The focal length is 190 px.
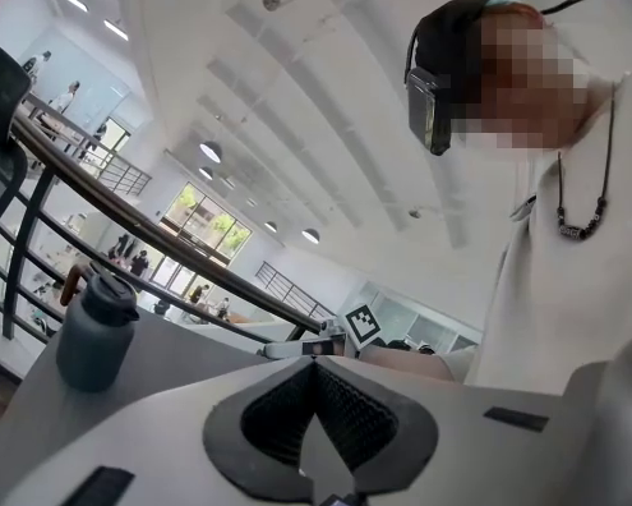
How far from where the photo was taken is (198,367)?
48.3cm

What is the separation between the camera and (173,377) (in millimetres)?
377

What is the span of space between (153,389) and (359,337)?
47.4 cm

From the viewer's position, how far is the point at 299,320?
0.941 m

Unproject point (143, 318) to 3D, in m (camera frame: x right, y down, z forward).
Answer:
(-0.554, 0.205, 0.476)

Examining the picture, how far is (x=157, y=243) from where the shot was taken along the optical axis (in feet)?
1.820

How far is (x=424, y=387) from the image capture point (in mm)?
65

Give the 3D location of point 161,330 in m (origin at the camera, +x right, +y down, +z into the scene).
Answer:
(-0.506, 0.247, 0.502)

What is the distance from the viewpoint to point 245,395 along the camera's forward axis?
6.3 cm

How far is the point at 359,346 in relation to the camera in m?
0.273

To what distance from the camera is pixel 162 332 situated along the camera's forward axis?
0.498 meters

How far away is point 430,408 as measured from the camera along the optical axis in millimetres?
53

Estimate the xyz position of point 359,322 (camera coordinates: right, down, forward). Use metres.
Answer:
(0.071, 0.114, 0.300)
